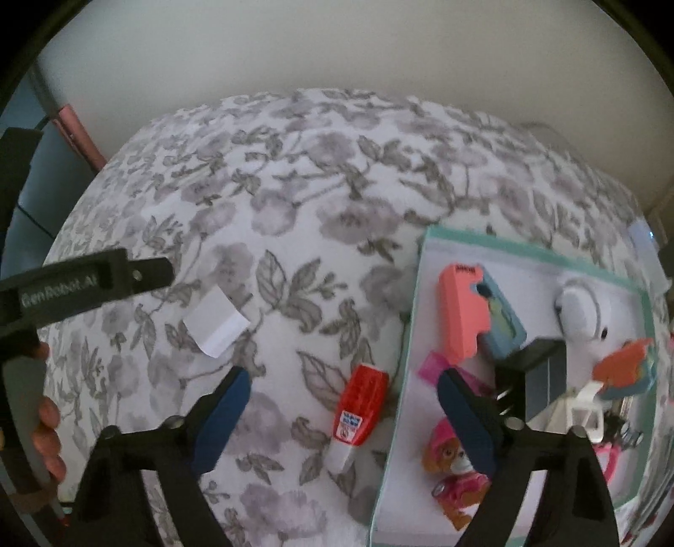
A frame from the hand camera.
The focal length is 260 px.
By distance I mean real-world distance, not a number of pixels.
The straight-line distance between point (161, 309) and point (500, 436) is 28.1cm.
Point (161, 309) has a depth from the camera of 21.8cm.
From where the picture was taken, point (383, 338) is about 18.6cm away.
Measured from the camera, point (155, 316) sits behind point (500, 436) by 15.5cm.
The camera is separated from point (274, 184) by 26.0cm.
